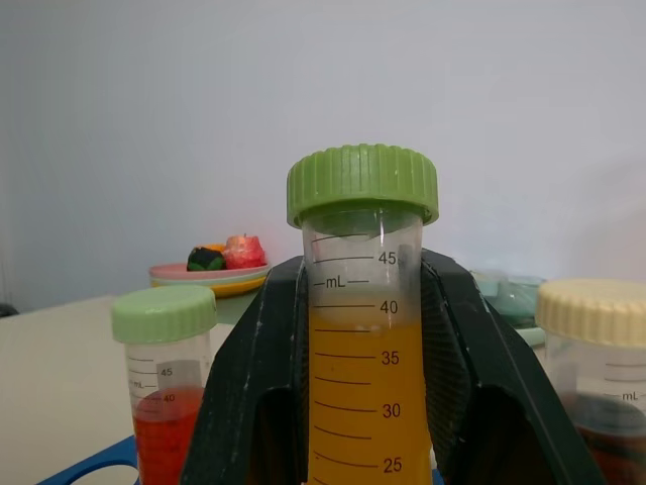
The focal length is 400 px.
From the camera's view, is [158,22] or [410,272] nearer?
[410,272]

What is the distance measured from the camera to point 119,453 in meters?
0.171

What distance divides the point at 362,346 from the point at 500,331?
2.7cm

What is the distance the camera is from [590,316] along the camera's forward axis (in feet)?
0.355

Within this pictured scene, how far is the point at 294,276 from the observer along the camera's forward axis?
0.285 ft

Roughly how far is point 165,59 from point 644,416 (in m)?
0.865

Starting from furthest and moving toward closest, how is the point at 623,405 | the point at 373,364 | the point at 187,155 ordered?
the point at 187,155, the point at 623,405, the point at 373,364

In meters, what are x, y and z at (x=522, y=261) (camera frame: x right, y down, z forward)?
(0.255, 0.024, 0.492)

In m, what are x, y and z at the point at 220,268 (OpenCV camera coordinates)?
(-0.152, 0.042, 0.634)

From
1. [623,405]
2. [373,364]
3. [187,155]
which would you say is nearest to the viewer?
[373,364]

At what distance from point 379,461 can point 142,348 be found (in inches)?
3.30

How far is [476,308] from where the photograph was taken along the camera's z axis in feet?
0.235

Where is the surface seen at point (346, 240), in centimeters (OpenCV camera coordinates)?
(0.6, 0.0, 8.2)

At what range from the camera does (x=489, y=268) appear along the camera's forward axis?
1.680 ft

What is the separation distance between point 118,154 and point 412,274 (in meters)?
0.900

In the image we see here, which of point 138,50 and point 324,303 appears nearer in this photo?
point 324,303

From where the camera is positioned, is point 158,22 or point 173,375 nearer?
point 173,375

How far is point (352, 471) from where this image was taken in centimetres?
8.3

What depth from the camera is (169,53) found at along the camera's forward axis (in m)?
0.767

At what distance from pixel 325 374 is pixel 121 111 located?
89.9cm

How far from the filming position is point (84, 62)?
2.817 ft

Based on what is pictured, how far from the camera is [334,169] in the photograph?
0.078 metres
